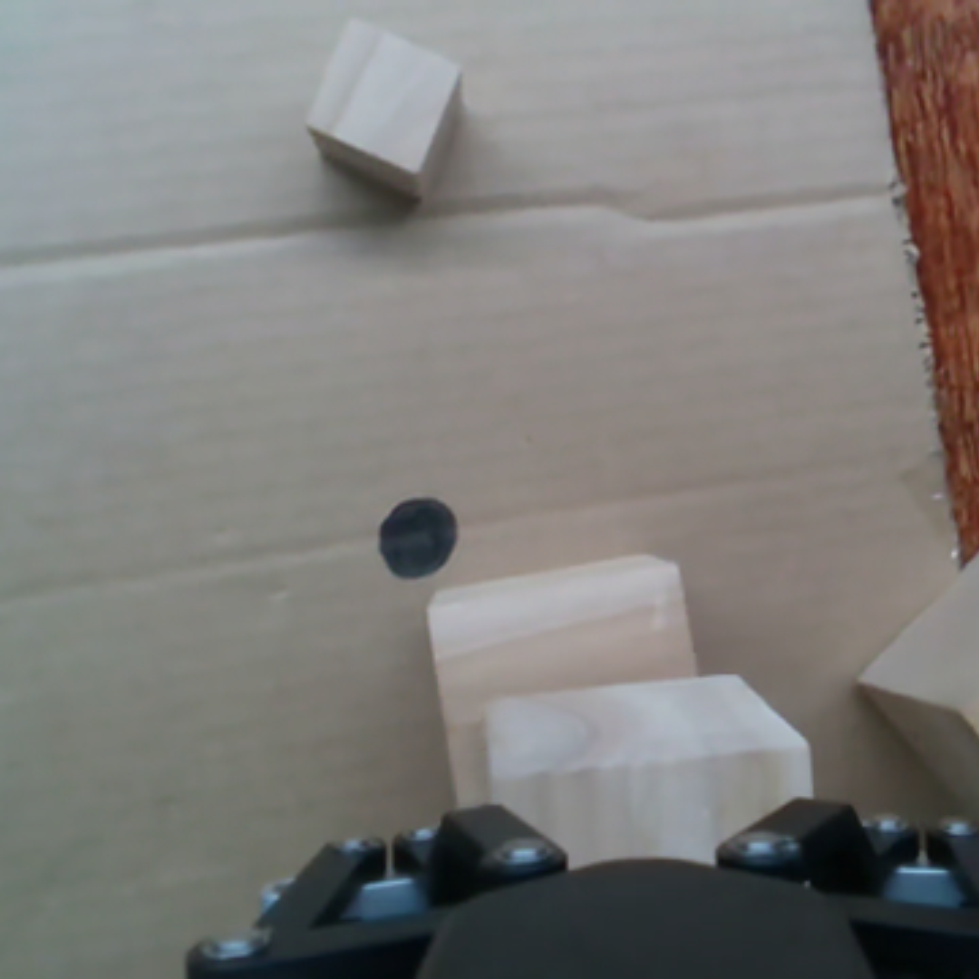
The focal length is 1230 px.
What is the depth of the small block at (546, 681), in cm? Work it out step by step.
Physical span ~ 6.0 cm
Edge pixels: (441, 700), (693, 655)
Span in the image = sqrt((693 - 441)**2 + (700 - 655)**2) = 256 px
Depth = focal length * physical span / span in the image = 1230 * 6.0 / 256 = 28.8 cm
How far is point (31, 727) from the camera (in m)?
0.328
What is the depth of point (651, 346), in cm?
35.3
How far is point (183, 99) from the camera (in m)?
0.335
